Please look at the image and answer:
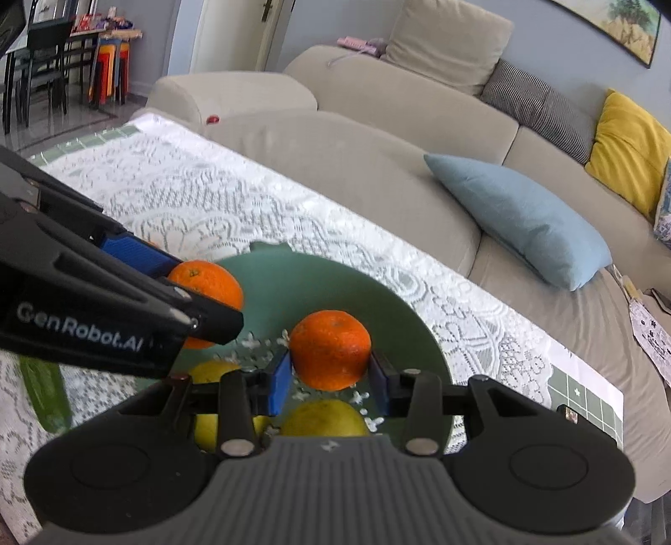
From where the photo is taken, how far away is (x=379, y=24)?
3.370ft

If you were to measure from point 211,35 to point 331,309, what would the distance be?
2.700 meters

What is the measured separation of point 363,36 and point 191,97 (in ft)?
2.888

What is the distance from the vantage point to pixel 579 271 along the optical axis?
44.3 cm

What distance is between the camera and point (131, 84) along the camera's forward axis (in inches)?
74.87

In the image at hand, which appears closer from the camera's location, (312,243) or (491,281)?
(312,243)

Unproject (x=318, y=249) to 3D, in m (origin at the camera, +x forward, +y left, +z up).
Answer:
(0.399, 0.015, 0.042)

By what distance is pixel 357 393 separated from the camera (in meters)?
0.259

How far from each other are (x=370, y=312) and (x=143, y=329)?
0.660ft

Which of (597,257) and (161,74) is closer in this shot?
(597,257)

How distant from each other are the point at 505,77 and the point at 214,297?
1.293 m

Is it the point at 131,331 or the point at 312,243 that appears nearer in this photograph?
the point at 131,331

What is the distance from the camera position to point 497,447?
2.00 inches

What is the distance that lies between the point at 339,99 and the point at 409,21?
1.537 feet

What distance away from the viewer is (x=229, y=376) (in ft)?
0.300

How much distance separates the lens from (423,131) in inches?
39.91

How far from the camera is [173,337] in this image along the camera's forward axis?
0.074m

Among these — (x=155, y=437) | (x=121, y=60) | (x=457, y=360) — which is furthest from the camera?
(x=121, y=60)

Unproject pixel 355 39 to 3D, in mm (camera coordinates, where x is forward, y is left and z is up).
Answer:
(1085, -112, 1077)

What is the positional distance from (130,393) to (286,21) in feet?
10.166

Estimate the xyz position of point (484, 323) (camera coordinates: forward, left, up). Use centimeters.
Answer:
(38.3, -20.6, -5.5)

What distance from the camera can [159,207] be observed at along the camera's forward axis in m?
0.378

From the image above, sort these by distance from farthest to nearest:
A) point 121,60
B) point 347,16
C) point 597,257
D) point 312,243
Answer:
point 121,60
point 347,16
point 597,257
point 312,243
